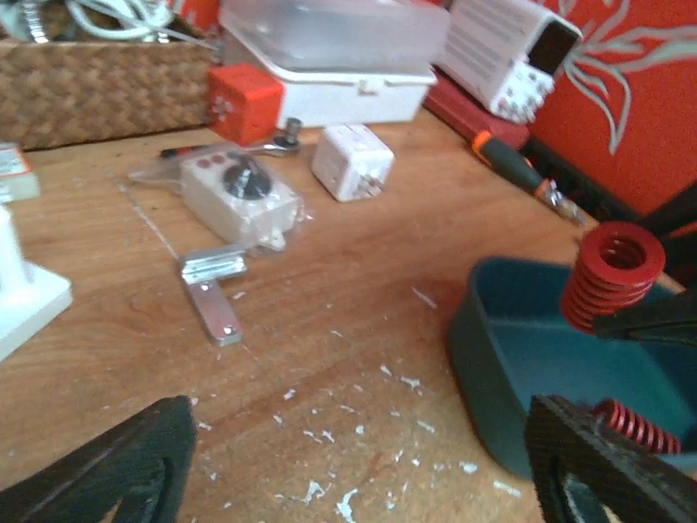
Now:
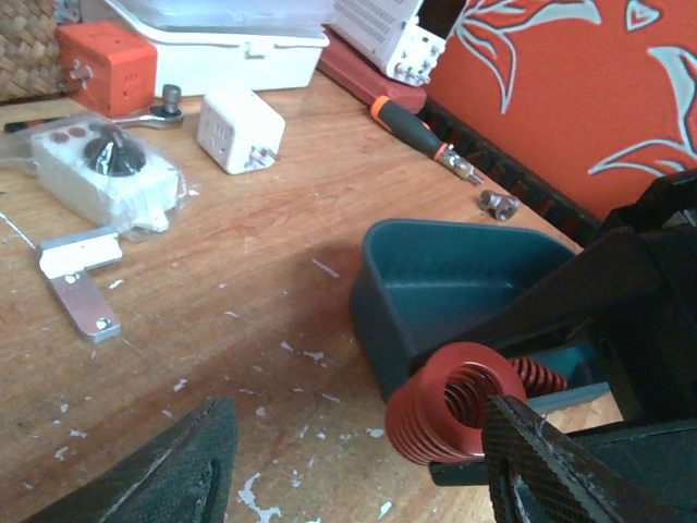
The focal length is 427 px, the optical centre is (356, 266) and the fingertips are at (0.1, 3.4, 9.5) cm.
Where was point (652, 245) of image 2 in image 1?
out of view
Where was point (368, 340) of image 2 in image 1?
[465, 373]
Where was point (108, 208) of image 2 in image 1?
[239, 227]
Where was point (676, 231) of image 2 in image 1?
out of view
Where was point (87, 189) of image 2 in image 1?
[223, 209]
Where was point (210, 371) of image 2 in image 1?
[316, 384]
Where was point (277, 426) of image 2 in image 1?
[374, 446]
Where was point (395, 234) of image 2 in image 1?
[499, 271]
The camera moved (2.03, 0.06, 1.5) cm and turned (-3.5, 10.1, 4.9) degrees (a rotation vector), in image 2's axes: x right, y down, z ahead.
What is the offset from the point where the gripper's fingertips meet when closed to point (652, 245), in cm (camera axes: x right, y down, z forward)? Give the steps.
In image 1: out of view, so can't triangulate
Estimated depth: about 11.7 cm
Right of the camera: about 8.3 cm
Down from the camera: about -0.6 cm
From the fingertips = (right, down, depth) - fingertips = (8.3, -0.6, 11.7) - (0.1, 3.4, 9.5) = (8.2, -4.0, 2.2) cm
Between the fingers? no
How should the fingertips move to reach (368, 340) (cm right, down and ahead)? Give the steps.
In image 1: (465, 373)
Lens distortion: small
Without the rotation = (465, 373) rotated by (3.5, -10.1, -4.9) degrees = (394, 337)
Disparity in x = 394 - 368 = 26 px
Pixels from centre = 394 - 356 = 38 px
Depth = (focal length * move right - pixels from centre * move ahead) / disparity = (427 * 2.03 - 38 * 1.5) / 26 = (866.81 - 57) / 26 = 809.81 / 26 = 31.1 cm
Right of the camera = (x - centre x) * depth / focal length = (368 - 356) * 31.1 / 427 = 0.9 cm
Down from the camera = (y - centre y) * depth / focal length = (340 - 266) * 31.1 / 427 = 5.4 cm
From the fingertips = (right, down, depth) - fingertips = (0.9, 5.4, 31.1) - (0.1, 3.4, 9.5) = (0.8, 2.0, 21.6) cm
Between the fingers? no
